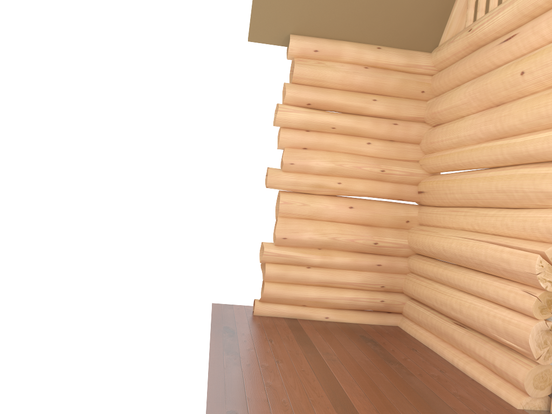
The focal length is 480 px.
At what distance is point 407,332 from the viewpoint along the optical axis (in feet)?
23.8

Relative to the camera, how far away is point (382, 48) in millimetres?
7501

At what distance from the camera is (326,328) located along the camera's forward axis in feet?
23.1

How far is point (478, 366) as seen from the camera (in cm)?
545

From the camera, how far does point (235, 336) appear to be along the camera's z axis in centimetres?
618

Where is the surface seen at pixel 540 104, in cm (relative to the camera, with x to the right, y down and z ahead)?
(265, -102, 478)

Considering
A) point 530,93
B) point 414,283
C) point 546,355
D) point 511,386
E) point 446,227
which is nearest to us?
point 546,355

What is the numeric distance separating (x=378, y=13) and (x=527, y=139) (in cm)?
332

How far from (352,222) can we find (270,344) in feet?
8.42

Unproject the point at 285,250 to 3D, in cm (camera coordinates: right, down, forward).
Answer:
(15, 67, 742)

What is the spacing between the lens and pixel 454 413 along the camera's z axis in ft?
14.4

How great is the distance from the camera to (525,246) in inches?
192

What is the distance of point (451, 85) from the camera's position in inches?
276

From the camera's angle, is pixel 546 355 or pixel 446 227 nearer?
pixel 546 355

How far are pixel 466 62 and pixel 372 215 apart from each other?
2.59 metres

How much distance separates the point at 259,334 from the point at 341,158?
296cm

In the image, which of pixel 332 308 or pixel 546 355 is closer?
pixel 546 355

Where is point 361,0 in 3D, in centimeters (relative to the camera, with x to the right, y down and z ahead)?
(127, -306, 709)

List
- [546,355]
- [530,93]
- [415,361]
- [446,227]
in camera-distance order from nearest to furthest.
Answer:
[546,355]
[530,93]
[415,361]
[446,227]

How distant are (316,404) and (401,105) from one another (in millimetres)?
4943

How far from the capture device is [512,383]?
4832 millimetres

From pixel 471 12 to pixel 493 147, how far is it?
8.03 ft

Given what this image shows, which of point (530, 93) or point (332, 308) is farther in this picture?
point (332, 308)
